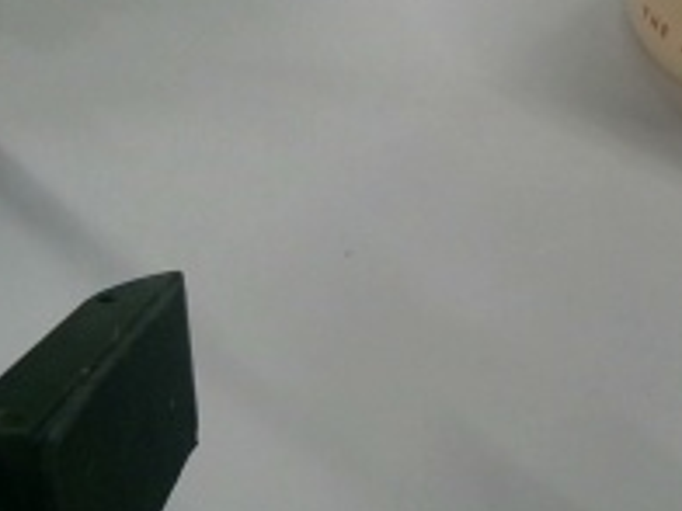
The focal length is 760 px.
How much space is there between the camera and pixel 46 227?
0.774 ft

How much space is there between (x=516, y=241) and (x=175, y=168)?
10.7 centimetres

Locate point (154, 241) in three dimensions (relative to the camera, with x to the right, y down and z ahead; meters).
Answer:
(-0.053, -0.004, 0.223)

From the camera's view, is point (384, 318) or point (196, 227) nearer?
point (384, 318)

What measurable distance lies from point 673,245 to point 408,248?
2.67 inches

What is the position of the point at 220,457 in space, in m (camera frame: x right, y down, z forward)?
(-0.028, 0.048, 0.182)

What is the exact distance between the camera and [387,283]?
19.7 cm

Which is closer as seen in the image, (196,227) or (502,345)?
(502,345)

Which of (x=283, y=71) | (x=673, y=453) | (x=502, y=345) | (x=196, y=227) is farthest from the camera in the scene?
(x=283, y=71)

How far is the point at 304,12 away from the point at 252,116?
49mm

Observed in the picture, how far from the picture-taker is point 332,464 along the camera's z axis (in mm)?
174

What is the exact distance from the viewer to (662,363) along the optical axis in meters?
0.168

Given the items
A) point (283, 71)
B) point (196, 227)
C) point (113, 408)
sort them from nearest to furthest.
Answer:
point (113, 408) → point (196, 227) → point (283, 71)

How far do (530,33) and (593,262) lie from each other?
0.088m

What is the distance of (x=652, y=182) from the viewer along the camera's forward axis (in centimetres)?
19.6

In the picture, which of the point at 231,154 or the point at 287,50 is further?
the point at 287,50

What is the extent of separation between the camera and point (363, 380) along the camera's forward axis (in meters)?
0.184

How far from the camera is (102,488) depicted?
74 mm

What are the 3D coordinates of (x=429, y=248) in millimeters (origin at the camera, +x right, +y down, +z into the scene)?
(24, -2, 201)

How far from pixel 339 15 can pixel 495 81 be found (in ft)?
0.211

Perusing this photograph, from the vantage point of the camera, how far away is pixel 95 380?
75mm

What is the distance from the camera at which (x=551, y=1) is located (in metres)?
0.243

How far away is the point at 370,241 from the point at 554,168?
55mm
